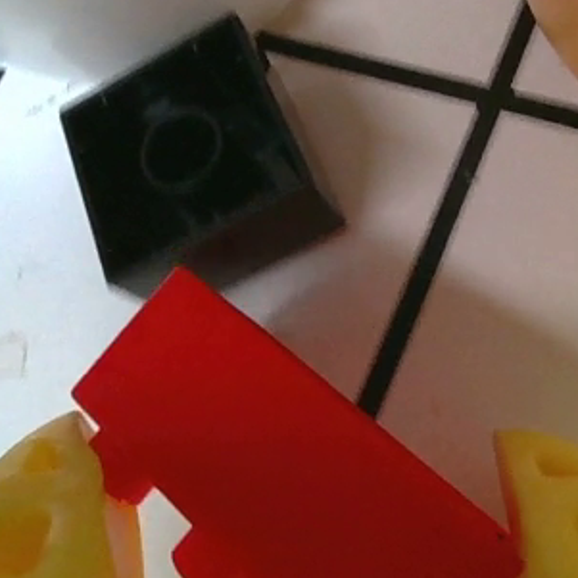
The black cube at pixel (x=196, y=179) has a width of 0.031 m.
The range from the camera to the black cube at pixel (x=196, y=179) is 0.105 m.
